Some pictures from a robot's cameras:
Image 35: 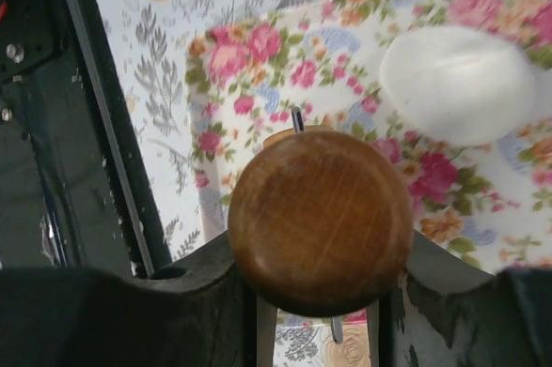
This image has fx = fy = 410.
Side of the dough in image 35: right.
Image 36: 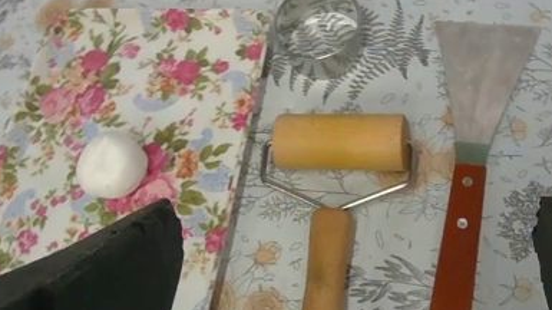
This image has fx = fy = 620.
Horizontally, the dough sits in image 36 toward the left.
